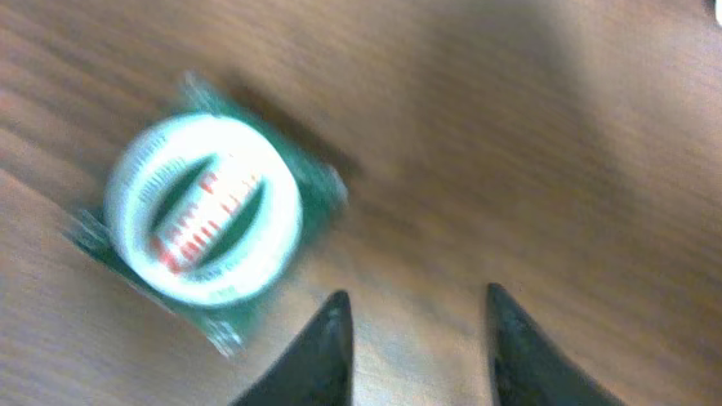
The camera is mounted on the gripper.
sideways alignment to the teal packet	Left by 0.059 m
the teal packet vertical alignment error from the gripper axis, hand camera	Up by 0.008 m
